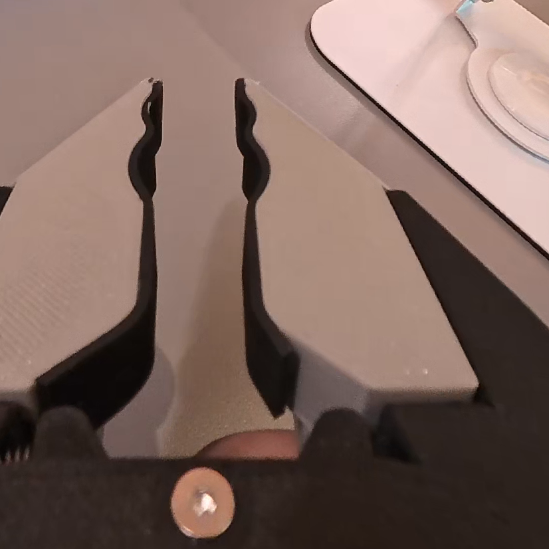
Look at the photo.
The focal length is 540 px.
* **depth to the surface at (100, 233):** 3.3 inches
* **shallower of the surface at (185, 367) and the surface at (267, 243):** the surface at (267, 243)
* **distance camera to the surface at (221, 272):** 7.7 inches
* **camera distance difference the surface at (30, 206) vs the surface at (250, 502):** 1.1 inches
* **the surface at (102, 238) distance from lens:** 3.2 inches
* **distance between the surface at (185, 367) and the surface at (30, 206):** 4.0 inches
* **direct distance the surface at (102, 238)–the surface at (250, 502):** 1.7 inches
